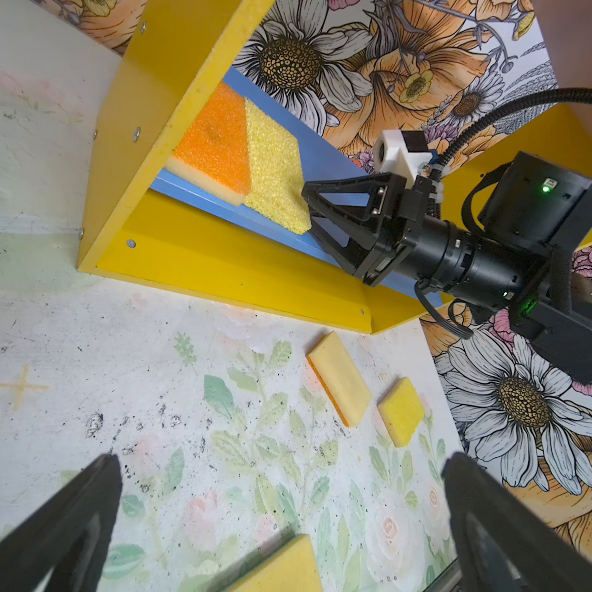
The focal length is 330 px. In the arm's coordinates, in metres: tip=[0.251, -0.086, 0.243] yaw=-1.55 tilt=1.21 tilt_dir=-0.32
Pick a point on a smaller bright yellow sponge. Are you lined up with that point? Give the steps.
Smaller bright yellow sponge: at (288, 572)
Spot straight below the gripper: (63, 515)
Error right in the picture ≈ 0.200 m
Error up in the picture ≈ -0.039 m
Picture right, in the arm's axes = (cos(yaw), sin(yaw)) = (cos(-1.55), sin(-1.55)) = (0.021, -1.000)
Picture up, in the arm's axes = (-sin(yaw), cos(yaw)) = (1.000, 0.021)
Move = error right × picture right + error up × picture up = 0.200 × (0.021, -1.000) + (-0.039) × (1.000, 0.021) = (-0.035, -0.201) m
New position = tip + move = (0.251, -0.086) + (-0.035, -0.201) = (0.216, -0.287) m
Length of the move = √((-0.035)² + (-0.201)²) = 0.204 m
Lined up (within 0.02 m)? 0.204 ≥ 0.02, so no
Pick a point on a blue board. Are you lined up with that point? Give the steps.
Blue board: at (324, 163)
Spot straight below the gripper: (63, 515)
Error right in the picture ≈ 0.156 m
Error up in the picture ≈ 0.367 m
Picture right, in the arm's axes = (cos(yaw), sin(yaw)) = (cos(-1.55), sin(-1.55)) = (0.021, -1.000)
Picture up, in the arm's axes = (-sin(yaw), cos(yaw)) = (1.000, 0.021)
Move = error right × picture right + error up × picture up = 0.156 × (0.021, -1.000) + 0.367 × (1.000, 0.021) = (0.370, -0.148) m
New position = tip + move = (0.251, -0.086) + (0.370, -0.148) = (0.621, -0.234) m
Length of the move = √(0.370² + (-0.148)²) = 0.399 m
Lined up (within 0.02 m)? 0.399 ≥ 0.02, so no
